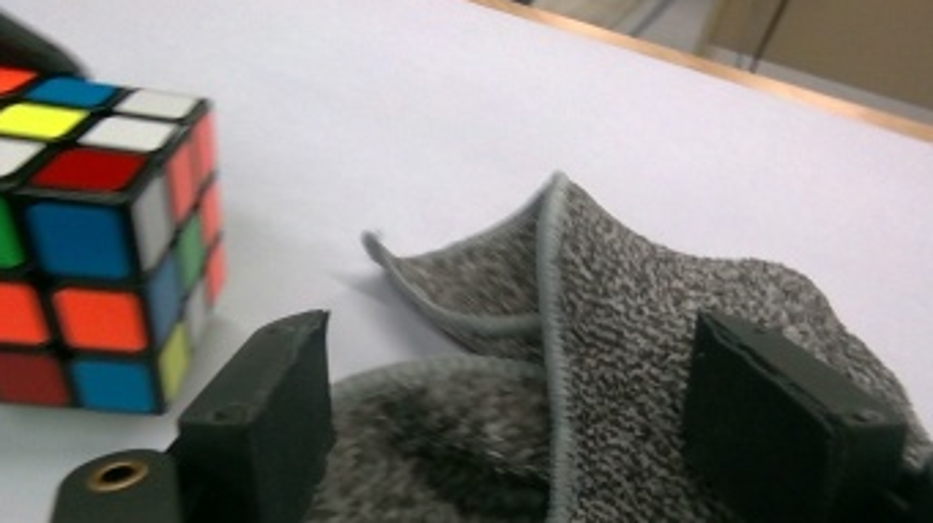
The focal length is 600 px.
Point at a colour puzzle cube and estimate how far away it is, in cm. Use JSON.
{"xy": [50, 310], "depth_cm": 11.9}
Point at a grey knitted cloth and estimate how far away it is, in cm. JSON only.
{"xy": [515, 521], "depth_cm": 13.2}
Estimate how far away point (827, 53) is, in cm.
137.4
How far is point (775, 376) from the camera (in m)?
0.077
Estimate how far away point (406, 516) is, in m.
0.132
